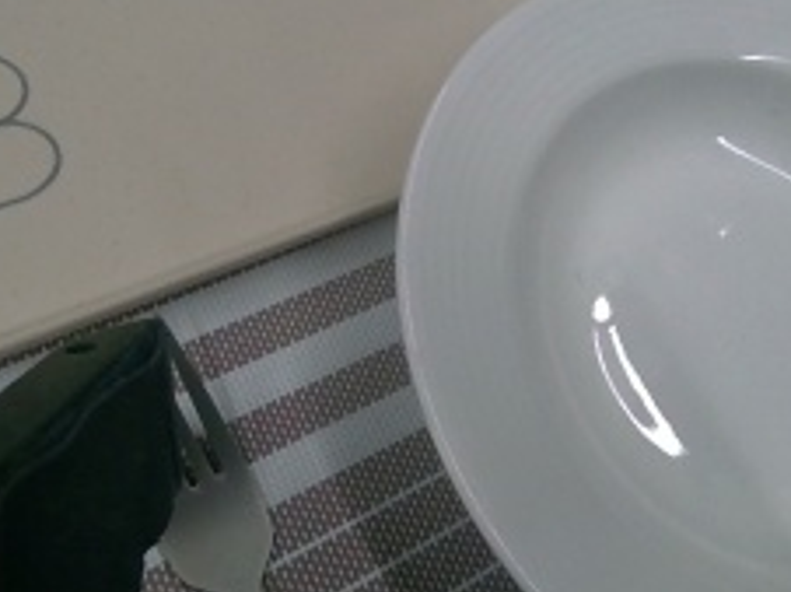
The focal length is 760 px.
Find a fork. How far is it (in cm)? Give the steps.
Location: (218, 537)
Endpoints: (161, 554), (270, 528)
Size in the image = √((270 - 161)² + (554 - 528)²) = 112 px
Physical size ≈ 2.3 cm
Distance from the camera = focal length × physical size / size in the image = 760 × 2.3 / 112 = 15.6 cm
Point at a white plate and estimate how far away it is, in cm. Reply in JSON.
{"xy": [722, 176], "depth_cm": 23.1}
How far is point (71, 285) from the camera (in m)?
0.182
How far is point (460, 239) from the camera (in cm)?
17.8
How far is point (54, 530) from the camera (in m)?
0.066
